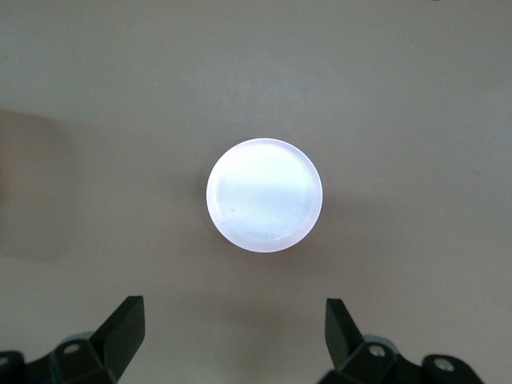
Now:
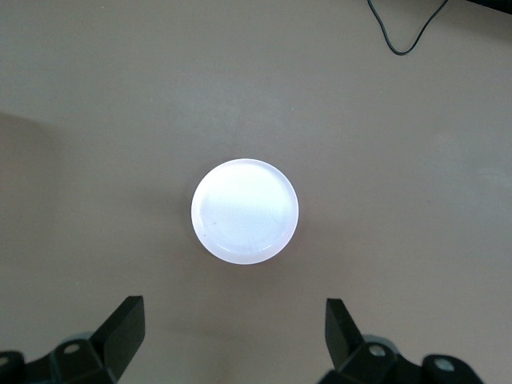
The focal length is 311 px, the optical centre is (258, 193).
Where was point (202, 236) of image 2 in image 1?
[221, 224]
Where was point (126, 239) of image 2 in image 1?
[145, 231]
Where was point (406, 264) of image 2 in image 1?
[450, 245]
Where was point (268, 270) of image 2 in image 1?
[293, 257]
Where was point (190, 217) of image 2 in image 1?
[206, 205]
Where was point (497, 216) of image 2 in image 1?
out of view
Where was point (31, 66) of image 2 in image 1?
[36, 60]
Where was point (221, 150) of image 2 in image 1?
[233, 131]
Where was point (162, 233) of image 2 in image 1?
[179, 223]
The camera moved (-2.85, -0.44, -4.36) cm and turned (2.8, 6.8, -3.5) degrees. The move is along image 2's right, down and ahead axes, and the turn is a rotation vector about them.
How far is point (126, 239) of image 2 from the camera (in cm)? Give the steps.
Match in image 1: (145, 231)
Lens distortion: small
With the camera's turn undone = (145, 231) rotated by (-2.8, -6.8, 3.5) degrees = (97, 240)
Disparity in x = 97 - 126 = -29 px
Pixels from centre = 97 - 258 = -161 px
Depth = (focal length * move right - pixels from centre * move ahead) / disparity = (311 * (-2.85) - (-161) * (-4.36)) / (-29) = (-886.35 - 701.96) / (-29) = -1588.31 / (-29) = 54.8 cm
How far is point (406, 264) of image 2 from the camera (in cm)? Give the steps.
Match in image 1: (450, 245)
Lens distortion: small
With the camera's turn undone = (450, 245) rotated by (-2.8, -6.8, 3.5) degrees = (400, 267)
Disparity in x = 400 - 406 = -6 px, too small to triangulate
Depth by eye: about 58.4 cm
